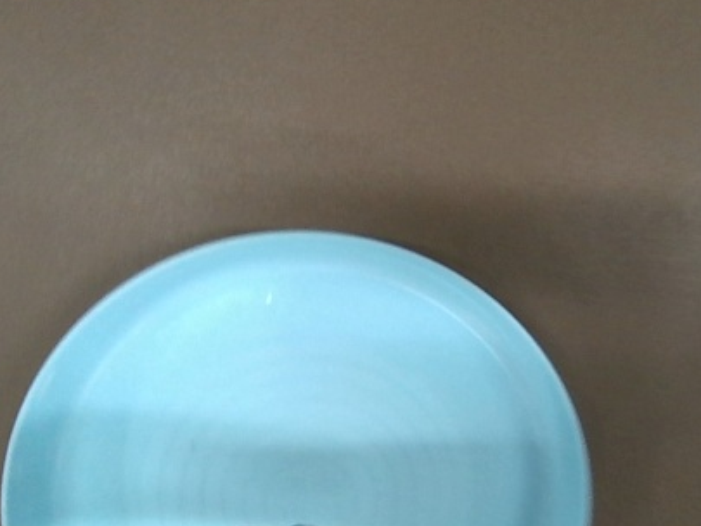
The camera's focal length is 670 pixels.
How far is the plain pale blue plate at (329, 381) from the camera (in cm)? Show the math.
Real size ≈ 17.0 cm
Edge pixels: (6, 466), (559, 382)
Apparent size = √((559 − 6)² + (466 − 382)²) = 559 px
Depth = focal length × real size ÷ apparent size = 670 × 17.0 ÷ 559 = 20.4 cm
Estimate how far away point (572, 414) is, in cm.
21.6
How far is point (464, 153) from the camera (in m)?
0.21
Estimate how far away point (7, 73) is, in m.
0.20
